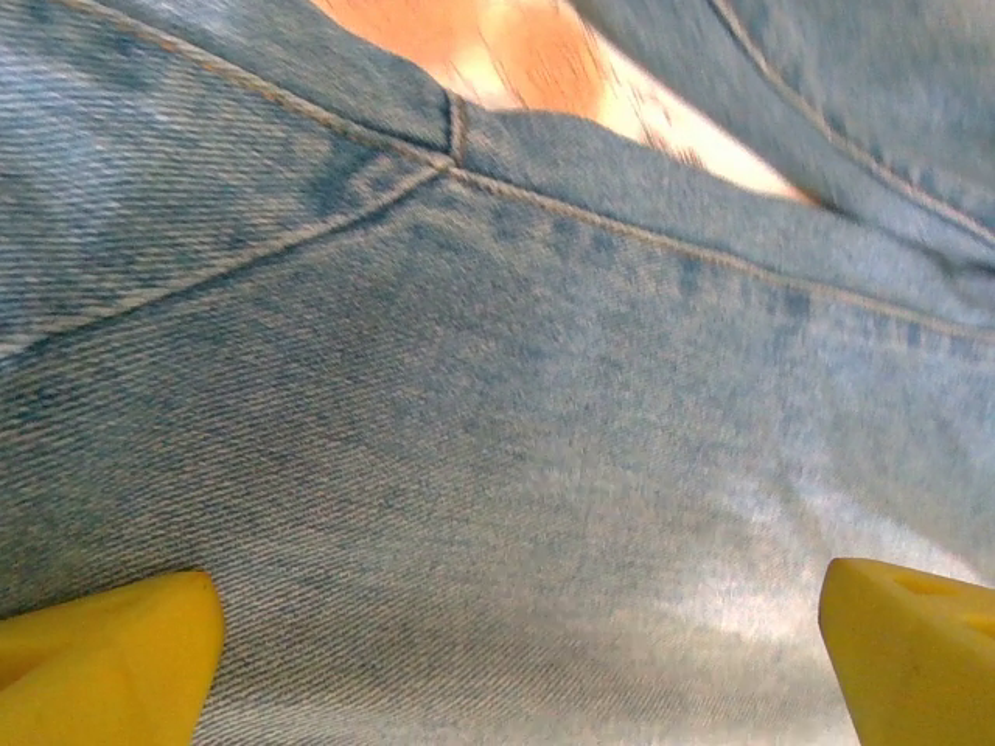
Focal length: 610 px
Judging by the photo, is the stitched hem near [851, 146] more to the left or more to the right than the trousers near [516, 415]?
Answer:
right
The trousers near [516, 415] doesn't move, so does the stitched hem near [851, 146] have to travel farther from the camera or closer to the camera to get to it?
Answer:
closer
Which is it in the photo: is the trousers near [516, 415] up or down from the stitched hem near [851, 146]?
Answer:
down
